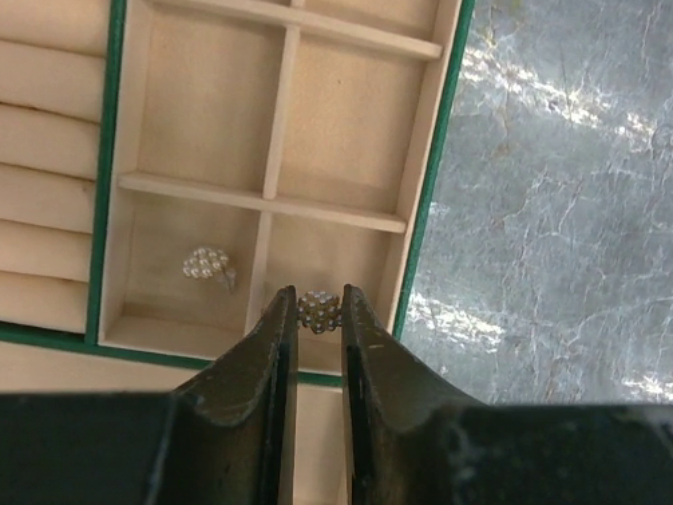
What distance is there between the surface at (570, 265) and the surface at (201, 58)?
roughly 13.4 cm
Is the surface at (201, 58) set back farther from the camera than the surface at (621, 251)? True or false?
false
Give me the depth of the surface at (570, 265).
roughly 17.5 cm
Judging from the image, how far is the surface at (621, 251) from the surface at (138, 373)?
roughly 16.5 cm
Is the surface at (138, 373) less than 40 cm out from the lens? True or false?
true
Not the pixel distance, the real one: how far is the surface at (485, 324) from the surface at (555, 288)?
roughly 2.6 cm
